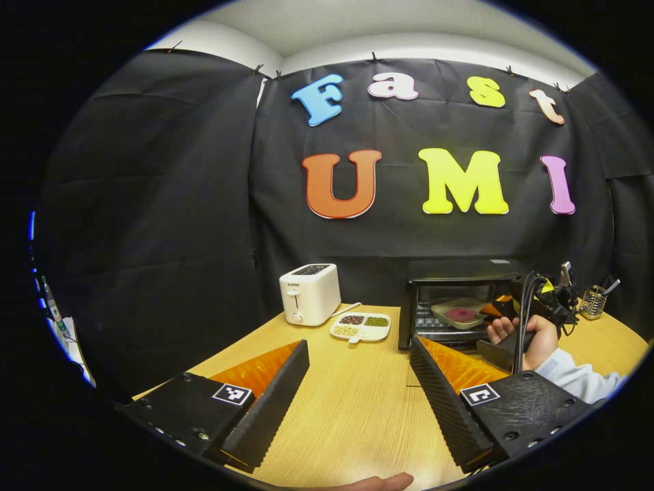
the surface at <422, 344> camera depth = 0.118 m
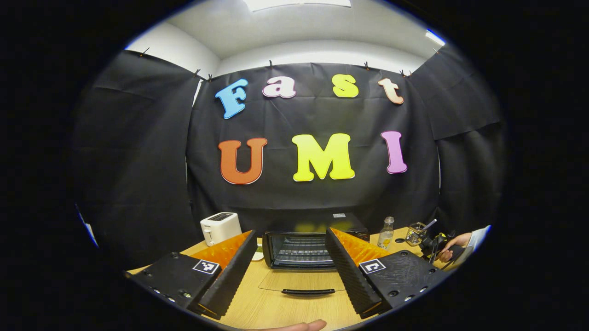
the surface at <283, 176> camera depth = 0.767 m
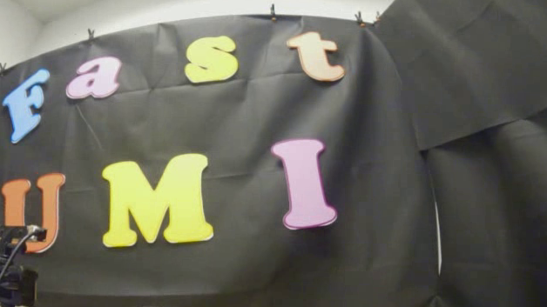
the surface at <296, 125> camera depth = 0.909 m
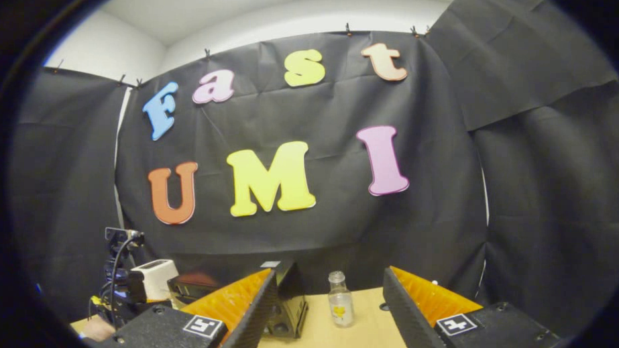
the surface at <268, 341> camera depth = 0.393 m
